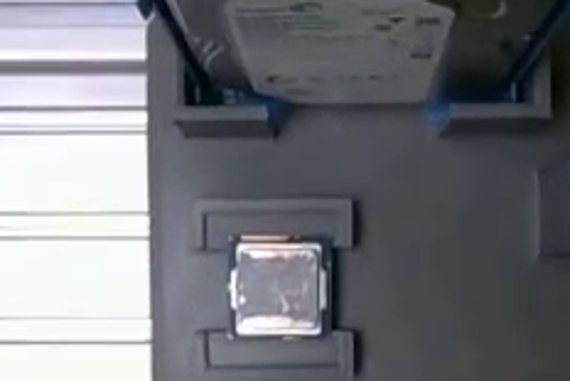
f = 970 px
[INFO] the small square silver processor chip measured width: 3.5 centimetres
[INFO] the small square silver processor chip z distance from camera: 34.3 centimetres
